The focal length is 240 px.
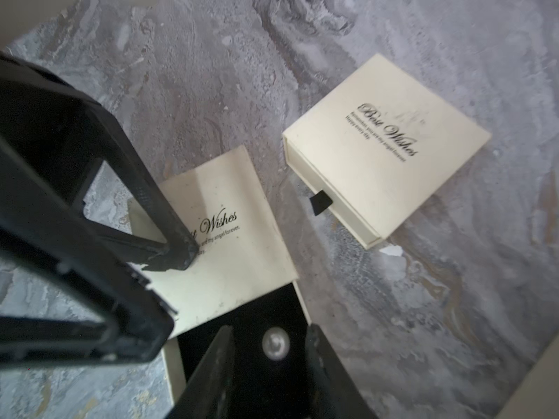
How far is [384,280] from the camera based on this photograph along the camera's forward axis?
14.4 centimetres

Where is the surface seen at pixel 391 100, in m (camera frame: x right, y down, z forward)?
(0.065, -0.059, 0.137)

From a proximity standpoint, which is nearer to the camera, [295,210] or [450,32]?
[295,210]

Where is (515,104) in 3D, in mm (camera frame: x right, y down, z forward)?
(163, -68, 167)

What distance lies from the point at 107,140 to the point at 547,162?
0.25 metres

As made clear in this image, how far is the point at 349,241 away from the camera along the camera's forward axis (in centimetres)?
15.2

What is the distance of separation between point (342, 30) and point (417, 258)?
18.2cm

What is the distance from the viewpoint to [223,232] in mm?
124

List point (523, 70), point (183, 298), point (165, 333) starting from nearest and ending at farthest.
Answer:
point (165, 333) → point (183, 298) → point (523, 70)

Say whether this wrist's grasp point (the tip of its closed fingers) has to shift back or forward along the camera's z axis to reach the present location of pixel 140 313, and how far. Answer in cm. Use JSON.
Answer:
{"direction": "back", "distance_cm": 3.5}

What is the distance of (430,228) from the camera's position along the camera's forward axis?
0.15 meters

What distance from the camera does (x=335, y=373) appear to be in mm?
69

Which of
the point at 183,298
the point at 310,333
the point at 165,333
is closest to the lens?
the point at 165,333

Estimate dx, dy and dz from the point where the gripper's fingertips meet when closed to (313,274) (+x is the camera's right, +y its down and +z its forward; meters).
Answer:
(0.023, -0.012, 0.053)

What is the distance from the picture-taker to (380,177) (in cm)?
12.5

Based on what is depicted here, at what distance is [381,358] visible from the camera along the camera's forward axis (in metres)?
0.13

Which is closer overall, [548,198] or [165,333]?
[165,333]

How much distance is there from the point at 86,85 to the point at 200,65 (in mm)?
112

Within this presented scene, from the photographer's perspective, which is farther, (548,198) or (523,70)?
(523,70)

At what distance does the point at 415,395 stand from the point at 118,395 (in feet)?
0.56

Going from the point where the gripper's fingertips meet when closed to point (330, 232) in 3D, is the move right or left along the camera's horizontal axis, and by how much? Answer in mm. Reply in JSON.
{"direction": "right", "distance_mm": 35}

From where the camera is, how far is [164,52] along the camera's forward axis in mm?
216

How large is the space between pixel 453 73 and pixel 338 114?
11.4cm

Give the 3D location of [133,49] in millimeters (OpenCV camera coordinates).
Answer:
(-142, -145, 222)

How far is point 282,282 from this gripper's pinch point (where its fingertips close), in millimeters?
25

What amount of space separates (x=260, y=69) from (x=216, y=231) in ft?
0.47

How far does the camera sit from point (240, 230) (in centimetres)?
12.3
